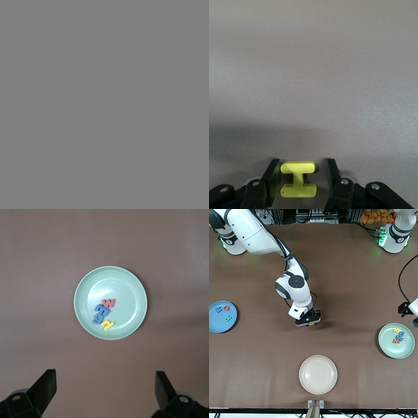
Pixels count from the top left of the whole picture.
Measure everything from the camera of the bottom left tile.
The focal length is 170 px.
### Can you confirm the jaws are lined up with the green plate at 126,294 to within 5 cm? Return a boolean.
false

### Along the approach axis only, how far from the fingertips to the green plate at 126,294? Reply in plain English.
Close to 31.1 cm.

